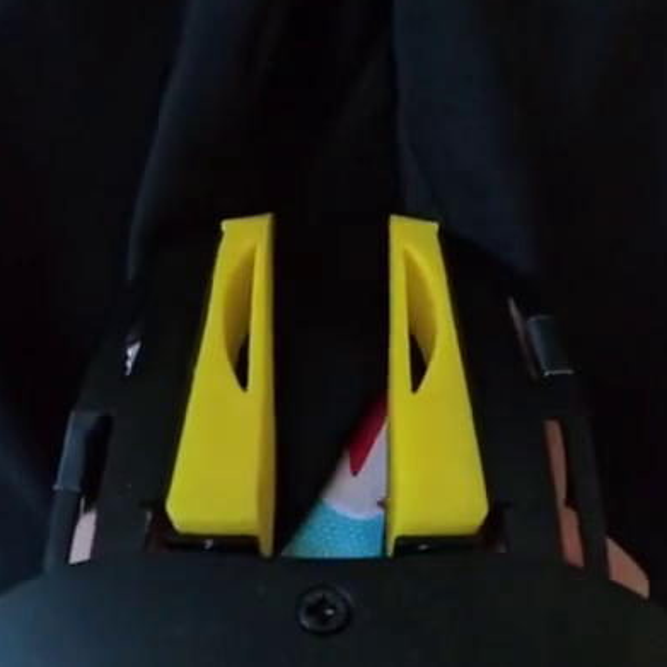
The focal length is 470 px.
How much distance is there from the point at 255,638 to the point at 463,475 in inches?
1.50

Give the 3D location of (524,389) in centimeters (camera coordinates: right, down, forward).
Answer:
(3.3, 1.1, 8.0)

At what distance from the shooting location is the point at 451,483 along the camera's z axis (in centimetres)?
7.0

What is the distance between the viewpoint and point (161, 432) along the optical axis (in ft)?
0.242

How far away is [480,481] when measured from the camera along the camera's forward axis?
7.0 cm

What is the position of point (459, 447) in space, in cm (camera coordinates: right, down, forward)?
(2.0, 1.8, 7.4)

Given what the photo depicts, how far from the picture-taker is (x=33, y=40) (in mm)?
111

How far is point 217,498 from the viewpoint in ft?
0.220

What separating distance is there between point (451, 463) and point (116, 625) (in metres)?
0.051

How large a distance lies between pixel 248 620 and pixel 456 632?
0.023 metres

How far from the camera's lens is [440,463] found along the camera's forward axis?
72 millimetres

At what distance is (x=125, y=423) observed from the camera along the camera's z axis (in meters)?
0.074

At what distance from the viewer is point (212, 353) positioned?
0.275 feet

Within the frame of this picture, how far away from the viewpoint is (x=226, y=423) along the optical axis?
0.246 ft

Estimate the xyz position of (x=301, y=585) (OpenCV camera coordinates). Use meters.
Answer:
(-0.004, 0.030, 0.052)

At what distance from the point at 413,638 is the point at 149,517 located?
39mm

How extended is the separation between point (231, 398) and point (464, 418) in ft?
0.126

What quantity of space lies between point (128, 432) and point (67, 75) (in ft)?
0.365
